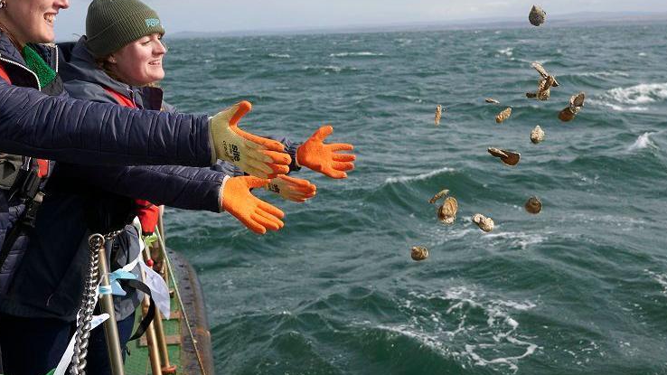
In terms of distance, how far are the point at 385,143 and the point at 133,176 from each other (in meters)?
16.1

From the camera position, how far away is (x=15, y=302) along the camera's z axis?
2.25 meters

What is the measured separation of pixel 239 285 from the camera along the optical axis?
31.0 ft

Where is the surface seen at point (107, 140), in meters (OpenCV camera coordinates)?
(-0.51, -0.11, 1.68)

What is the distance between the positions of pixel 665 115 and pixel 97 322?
75.2ft

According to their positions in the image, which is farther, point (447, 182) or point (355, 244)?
point (447, 182)

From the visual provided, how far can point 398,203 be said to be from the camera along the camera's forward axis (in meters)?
12.9

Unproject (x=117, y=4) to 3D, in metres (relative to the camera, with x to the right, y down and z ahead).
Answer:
(-0.72, -0.61, 2.49)

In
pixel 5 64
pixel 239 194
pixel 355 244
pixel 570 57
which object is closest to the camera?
pixel 5 64

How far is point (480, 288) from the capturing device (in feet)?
29.7

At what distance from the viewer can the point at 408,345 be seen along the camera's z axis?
24.7ft

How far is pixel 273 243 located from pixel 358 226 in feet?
4.62

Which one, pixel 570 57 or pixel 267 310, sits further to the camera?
pixel 570 57

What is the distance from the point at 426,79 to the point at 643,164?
64.2ft

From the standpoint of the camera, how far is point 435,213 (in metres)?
12.4

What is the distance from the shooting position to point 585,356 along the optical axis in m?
7.26

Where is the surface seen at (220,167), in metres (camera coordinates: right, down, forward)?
(-0.38, -0.07, 2.57)

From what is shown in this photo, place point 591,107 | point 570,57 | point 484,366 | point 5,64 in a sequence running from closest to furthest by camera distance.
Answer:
point 5,64 → point 484,366 → point 591,107 → point 570,57

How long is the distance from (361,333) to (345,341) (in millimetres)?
199

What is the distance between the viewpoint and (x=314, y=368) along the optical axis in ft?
23.7

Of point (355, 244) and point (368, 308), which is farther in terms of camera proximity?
point (355, 244)

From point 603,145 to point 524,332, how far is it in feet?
33.4

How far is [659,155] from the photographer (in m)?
15.6
